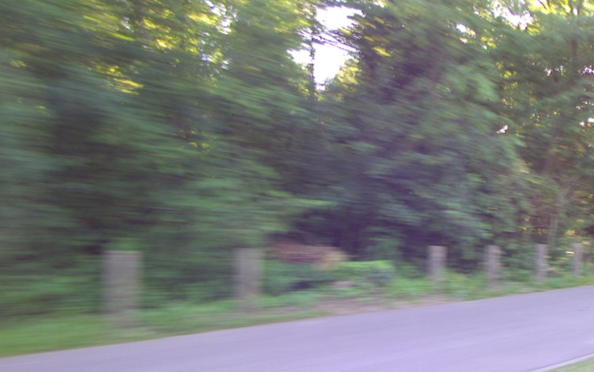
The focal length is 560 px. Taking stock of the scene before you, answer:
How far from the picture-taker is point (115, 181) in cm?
904

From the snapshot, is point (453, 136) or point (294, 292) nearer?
point (294, 292)

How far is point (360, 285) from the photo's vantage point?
355 inches

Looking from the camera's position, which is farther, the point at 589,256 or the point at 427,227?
the point at 589,256

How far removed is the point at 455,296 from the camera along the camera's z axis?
31.0 feet

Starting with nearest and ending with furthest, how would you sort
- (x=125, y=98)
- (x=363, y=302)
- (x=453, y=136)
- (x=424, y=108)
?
1. (x=363, y=302)
2. (x=125, y=98)
3. (x=453, y=136)
4. (x=424, y=108)

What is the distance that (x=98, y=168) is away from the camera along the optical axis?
32.5ft

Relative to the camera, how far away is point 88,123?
8.52 metres

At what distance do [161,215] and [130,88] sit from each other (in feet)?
8.82

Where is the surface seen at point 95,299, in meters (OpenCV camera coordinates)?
(-2.59, 1.43, 7.65)

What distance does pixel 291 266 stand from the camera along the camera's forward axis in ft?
34.1

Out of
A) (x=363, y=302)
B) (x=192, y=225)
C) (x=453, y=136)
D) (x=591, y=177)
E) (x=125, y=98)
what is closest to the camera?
(x=192, y=225)

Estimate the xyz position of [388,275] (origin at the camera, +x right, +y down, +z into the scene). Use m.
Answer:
(1.54, 1.45, 9.26)

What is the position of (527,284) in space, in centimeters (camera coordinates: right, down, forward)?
(468, 192, 1084)

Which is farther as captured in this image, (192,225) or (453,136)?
(453,136)

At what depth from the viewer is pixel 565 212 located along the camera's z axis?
50.7 feet

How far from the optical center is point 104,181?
885cm

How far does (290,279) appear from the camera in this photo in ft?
29.3

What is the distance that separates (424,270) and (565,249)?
17.5ft

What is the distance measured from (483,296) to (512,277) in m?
2.34

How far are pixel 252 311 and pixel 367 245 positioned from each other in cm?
447

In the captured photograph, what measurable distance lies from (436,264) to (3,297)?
787 cm

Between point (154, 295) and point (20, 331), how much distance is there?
1.68 meters
